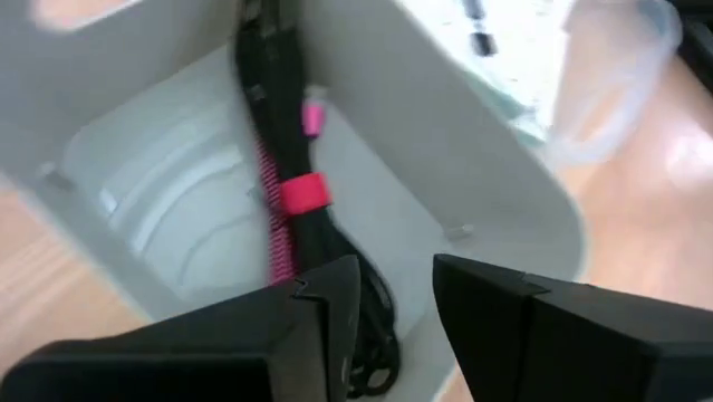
Prompt: is the camera less than 890 millimetres away from the spot at pixel (663, 27)
Response: Yes.

Prompt: Estimate the camera's range to the spot at pixel (552, 262). [mm]
Response: The camera is 149 millimetres from the spot at pixel (552, 262).

Prompt: farther from camera: the spot at pixel (365, 26) than the spot at pixel (44, 31)?
Response: Yes.

Prompt: What's the range from the camera to the spot at pixel (160, 68) (mm)?
Response: 175 millimetres, roughly.

Prompt: Camera distance of the spot at pixel (364, 34) (mm)?
Response: I'd say 159 millimetres.

